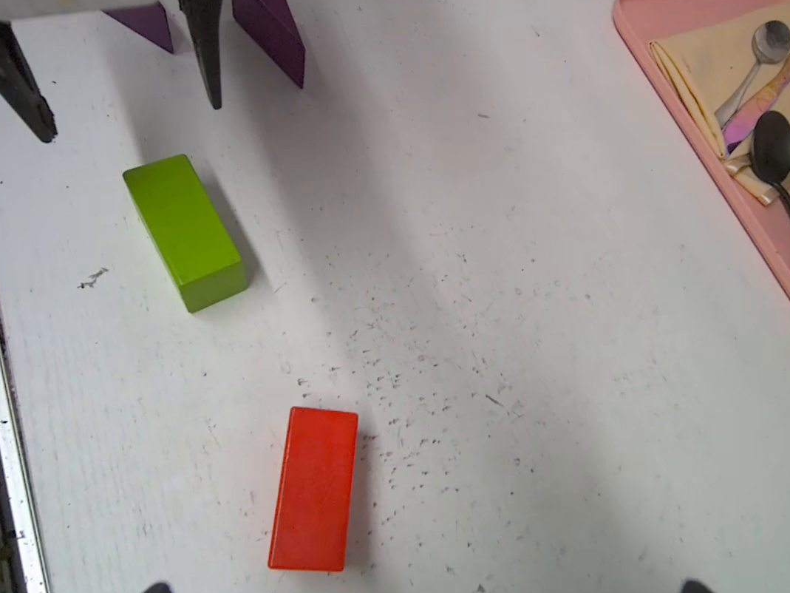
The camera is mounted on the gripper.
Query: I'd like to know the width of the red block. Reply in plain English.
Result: Somewhere near 28 millimeters.
